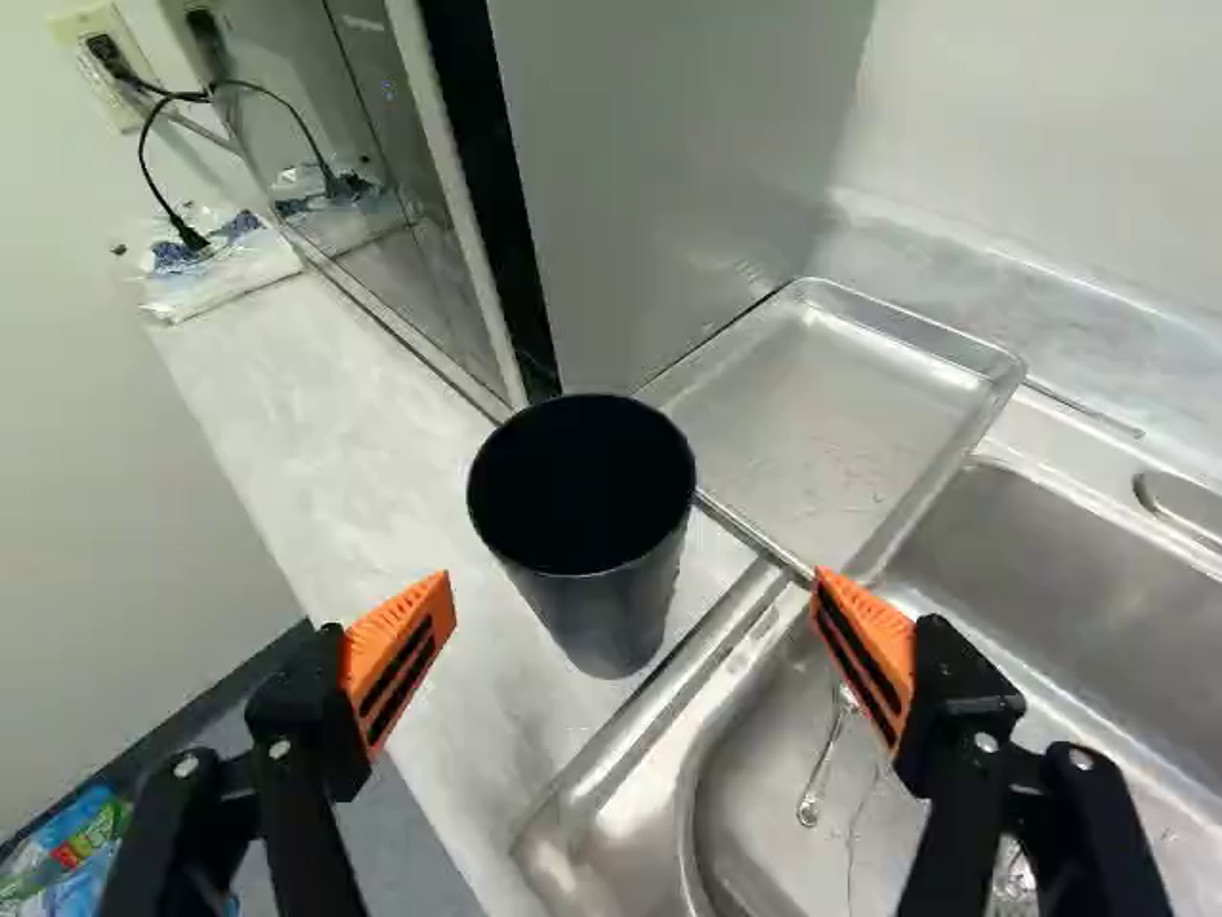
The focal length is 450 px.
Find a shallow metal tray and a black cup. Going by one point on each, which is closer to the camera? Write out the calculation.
Shallow metal tray: pixel (833, 402), depth ~ 41.4 cm
Black cup: pixel (583, 486), depth ~ 22.9 cm
Compare the depths: 22.9 < 41.4
Closer to the camera: black cup
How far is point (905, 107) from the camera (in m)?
0.398
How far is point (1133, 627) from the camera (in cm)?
35.9
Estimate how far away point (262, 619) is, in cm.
100.2
